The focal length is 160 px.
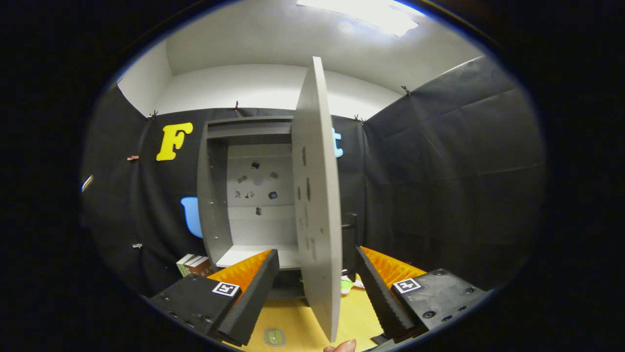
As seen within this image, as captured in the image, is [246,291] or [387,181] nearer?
[246,291]

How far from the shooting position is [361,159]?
1.06 meters

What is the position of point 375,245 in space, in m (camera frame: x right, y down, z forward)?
(0.418, 0.514, 1.001)

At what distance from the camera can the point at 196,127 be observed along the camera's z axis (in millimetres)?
777

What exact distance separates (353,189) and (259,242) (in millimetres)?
683

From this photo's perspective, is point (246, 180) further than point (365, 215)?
No

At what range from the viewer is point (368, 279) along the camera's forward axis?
91mm

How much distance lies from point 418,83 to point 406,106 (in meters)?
1.55

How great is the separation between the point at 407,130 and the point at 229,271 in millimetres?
964

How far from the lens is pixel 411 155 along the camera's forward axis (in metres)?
0.75

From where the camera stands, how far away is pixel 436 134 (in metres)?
0.58

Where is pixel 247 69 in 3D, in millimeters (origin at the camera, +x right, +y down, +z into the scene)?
(-653, -1231, 1045)

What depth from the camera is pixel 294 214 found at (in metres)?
0.80

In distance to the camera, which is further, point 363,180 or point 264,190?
point 363,180

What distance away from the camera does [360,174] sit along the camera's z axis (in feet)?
3.44

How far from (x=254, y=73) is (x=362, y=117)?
109.3 cm

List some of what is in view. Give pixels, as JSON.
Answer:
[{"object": "open grey cabinet door", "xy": [317, 196]}]

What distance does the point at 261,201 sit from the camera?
77.2cm
